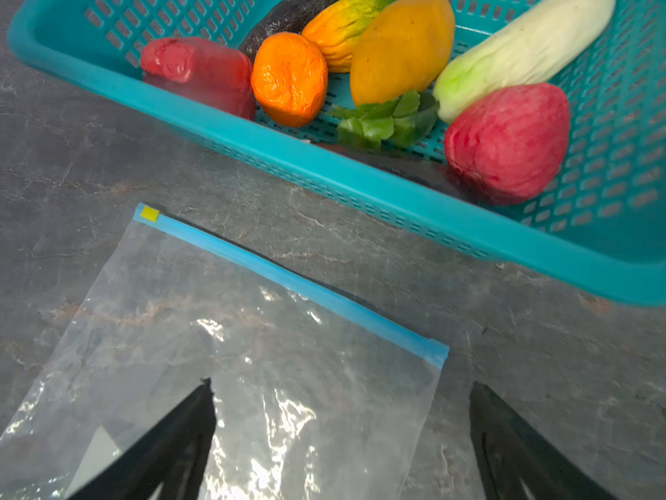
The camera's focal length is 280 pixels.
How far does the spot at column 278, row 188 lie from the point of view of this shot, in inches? About 9.2in.
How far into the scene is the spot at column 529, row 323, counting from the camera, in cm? About 18.4cm.
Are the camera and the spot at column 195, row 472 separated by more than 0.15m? No.
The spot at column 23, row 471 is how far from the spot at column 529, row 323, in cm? About 35.0cm.
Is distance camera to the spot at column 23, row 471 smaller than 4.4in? No.
